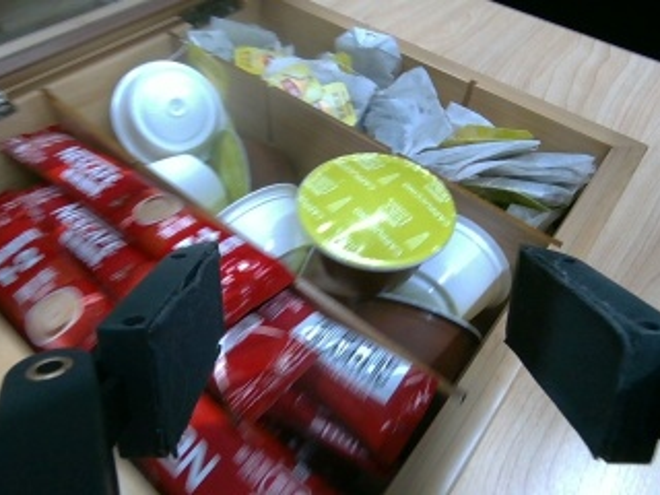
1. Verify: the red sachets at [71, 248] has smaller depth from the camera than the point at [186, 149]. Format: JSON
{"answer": true}
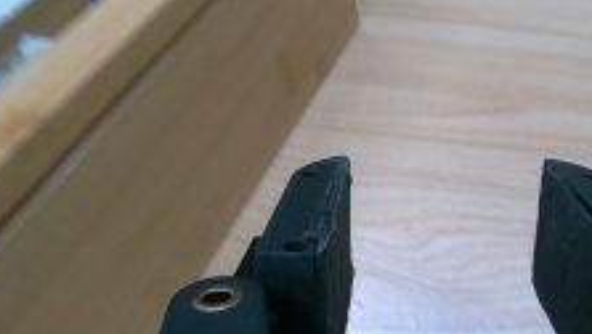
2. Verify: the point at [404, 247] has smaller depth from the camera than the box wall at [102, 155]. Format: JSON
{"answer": false}
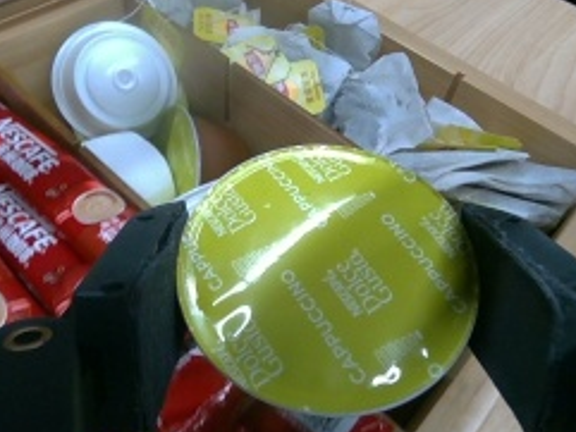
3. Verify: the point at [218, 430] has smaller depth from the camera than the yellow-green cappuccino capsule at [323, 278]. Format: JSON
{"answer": false}
